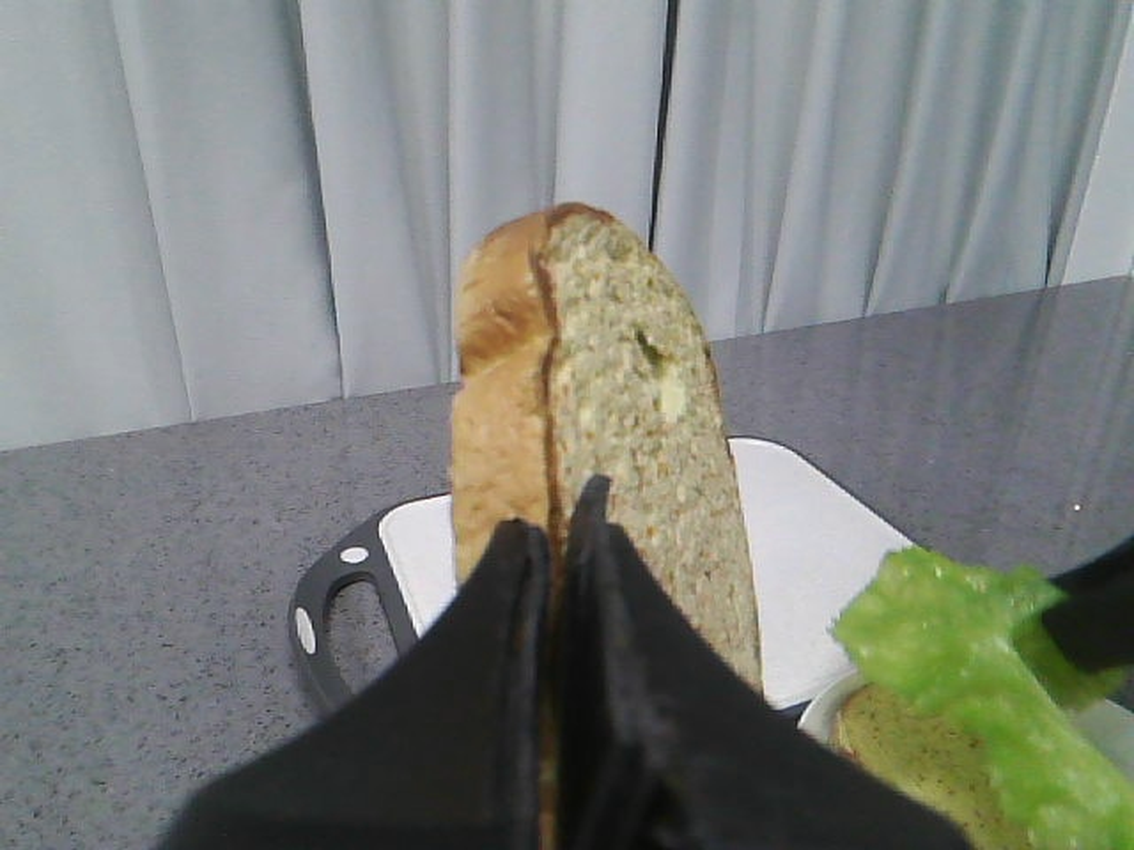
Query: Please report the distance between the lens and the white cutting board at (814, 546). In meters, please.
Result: 0.528
